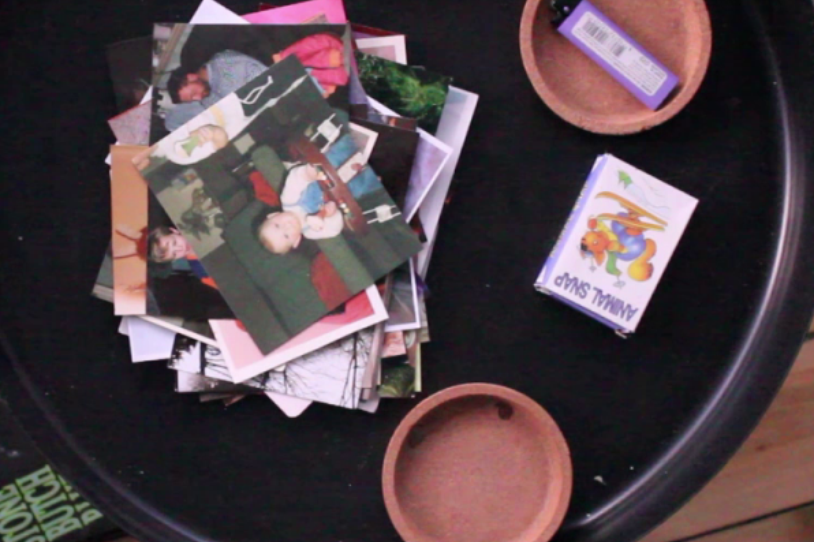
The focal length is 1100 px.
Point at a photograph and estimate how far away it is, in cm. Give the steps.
Location: (276, 204)
Edge pixels: (212, 108), (342, 305)
Apparent size = √((342 − 212)² + (305 − 108)²) = 236 px
True size ≈ 12.9 cm
Depth = focal length × true size ÷ apparent size = 1100 × 12.9 ÷ 236 = 60.1 cm
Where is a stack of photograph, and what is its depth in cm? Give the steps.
Location: (277, 202)
Edge pixels: (269, 8), (287, 412)
Apparent size = √((287 − 269)² + (412 − 8)²) = 404 px
True size ≈ 22.4 cm
Depth = focal length × true size ÷ apparent size = 1100 × 22.4 ÷ 404 = 61.0 cm
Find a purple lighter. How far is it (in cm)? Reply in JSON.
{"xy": [612, 48], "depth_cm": 60.5}
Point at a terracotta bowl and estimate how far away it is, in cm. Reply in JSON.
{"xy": [633, 8], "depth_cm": 61.3}
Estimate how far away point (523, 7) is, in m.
0.617
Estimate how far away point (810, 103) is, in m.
0.612
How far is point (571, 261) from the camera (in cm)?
60.6
